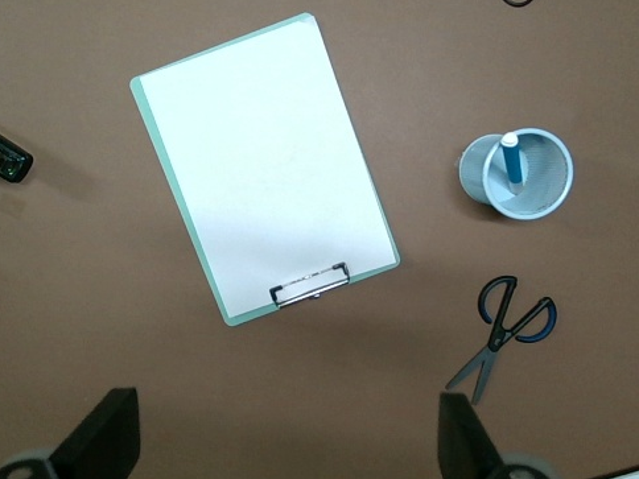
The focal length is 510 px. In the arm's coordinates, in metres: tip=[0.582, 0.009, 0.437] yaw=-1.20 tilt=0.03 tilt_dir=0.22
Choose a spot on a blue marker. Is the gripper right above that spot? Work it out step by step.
Blue marker: at (510, 143)
Spot straight below the gripper: (312, 239)
Error right in the picture: about 0.188 m
Error up in the picture: about 0.101 m
Picture right, in the arm's axes = (cos(yaw), sin(yaw)) = (cos(-1.20), sin(-1.20)) = (0.362, -0.932)
Picture up, in the arm's axes = (-sin(yaw), cos(yaw)) = (0.932, 0.362)
Move = error right * picture right + error up * picture up = 0.188 * (0.362, -0.932) + 0.101 * (0.932, 0.362) = (0.162, -0.139) m
Target = tip + move = (0.582, 0.009) + (0.162, -0.139) = (0.744, -0.130) m
Distance to move = sqrt(0.162^2 + (-0.139)^2) = 0.213 m
Lined up (within 0.02 m)? 0.213 >= 0.02, so no
